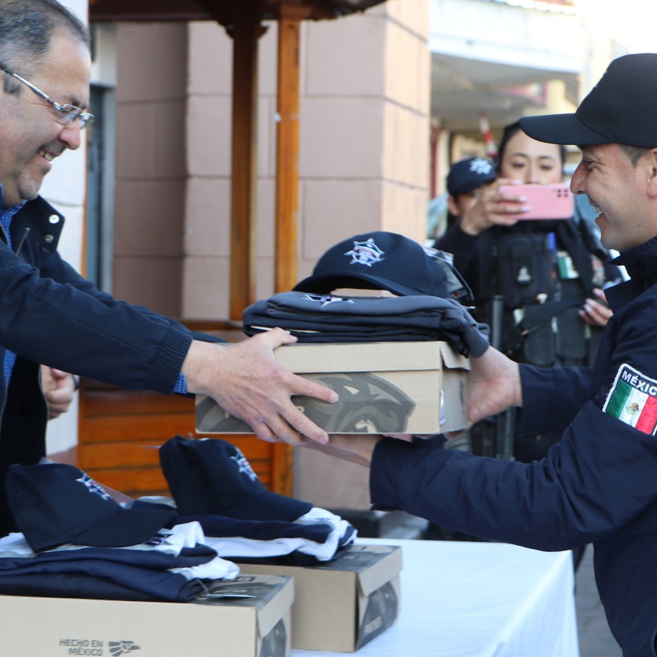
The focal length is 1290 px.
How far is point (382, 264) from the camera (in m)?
2.424
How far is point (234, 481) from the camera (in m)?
2.623
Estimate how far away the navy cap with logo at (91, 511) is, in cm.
218.9
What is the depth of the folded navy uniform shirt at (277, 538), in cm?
244.3
